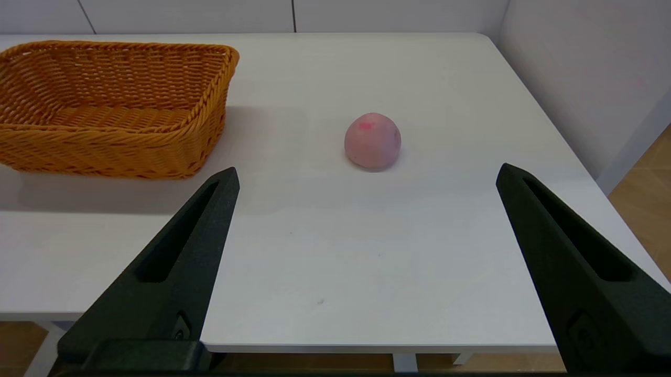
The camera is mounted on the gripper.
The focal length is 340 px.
> The orange-brown wicker basket seen at (112, 107) or the pale pink peach seen at (372, 140), which one's closer?
the pale pink peach
